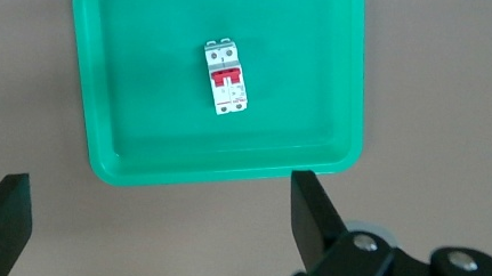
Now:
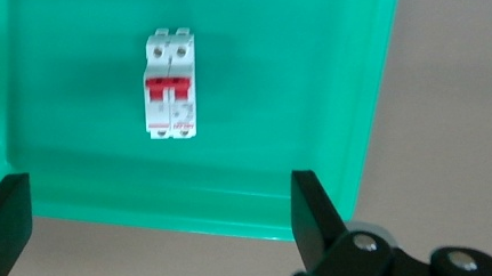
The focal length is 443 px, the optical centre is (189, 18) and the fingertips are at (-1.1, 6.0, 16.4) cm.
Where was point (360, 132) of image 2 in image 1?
[356, 90]
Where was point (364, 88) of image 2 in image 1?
[353, 59]
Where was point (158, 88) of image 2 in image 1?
[219, 77]
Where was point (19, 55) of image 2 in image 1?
[116, 74]
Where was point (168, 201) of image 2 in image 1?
[234, 157]
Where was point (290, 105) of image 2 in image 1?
[306, 78]
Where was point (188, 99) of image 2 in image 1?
[240, 82]
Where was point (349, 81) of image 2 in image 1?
[343, 56]
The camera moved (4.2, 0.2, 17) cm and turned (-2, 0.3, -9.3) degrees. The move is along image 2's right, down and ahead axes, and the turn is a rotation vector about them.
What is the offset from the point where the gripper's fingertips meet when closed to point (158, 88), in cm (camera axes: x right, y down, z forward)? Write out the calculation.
In image 1: (219, 77)
Lens distortion: small
Without the rotation = (219, 77) rotated by (2, -0.3, 9.3) degrees = (208, 65)
Disparity in x = 208 - 158 = 50 px
Pixels from centre = 208 - 189 = 19 px
Depth = (focal length × move right - pixels from centre × move ahead) / disparity = (443 × 4.2 - 19 × 17) / 50 = (1860.6 - 323) / 50 = 1537.6 / 50 = 30.8 cm
Right of the camera = (x - centre x) × depth / focal length = (158 - 189) × 30.8 / 443 = -2.2 cm
Down from the camera = (y - centre y) × depth / focal length = (88 - 18) × 30.8 / 443 = 4.9 cm
From the fingertips = (right, down, depth) - fingertips = (-2.2, 4.9, 30.8) - (-1.1, 6.0, 16.4) = (-1.1, -1.1, 14.4) cm
Is that point where the fingertips would close? no
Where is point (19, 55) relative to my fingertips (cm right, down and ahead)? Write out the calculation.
In image 1: (116, 74)
Lens distortion: small
Without the rotation = (116, 74) rotated by (2, -0.3, 9.3) degrees = (107, 46)
Disparity in x = 107 - 19 = 88 px
Pixels from centre = 107 - 189 = -82 px
Depth = (focal length × move right - pixels from centre × move ahead) / disparity = (443 × 4.2 - (-82) × 17) / 88 = (1860.6 - (-1394)) / 88 = 3254.6 / 88 = 37.0 cm
Right of the camera = (x - centre x) × depth / focal length = (19 - 189) × 37.0 / 443 = -14.2 cm
Down from the camera = (y - centre y) × depth / focal length = (55 - 18) × 37.0 / 443 = 3.1 cm
From the fingertips = (right, down, depth) - fingertips = (-14.2, 3.1, 37.0) - (-1.1, 6.0, 16.4) = (-13.1, -2.9, 20.6) cm
Is that point where the fingertips would close? no
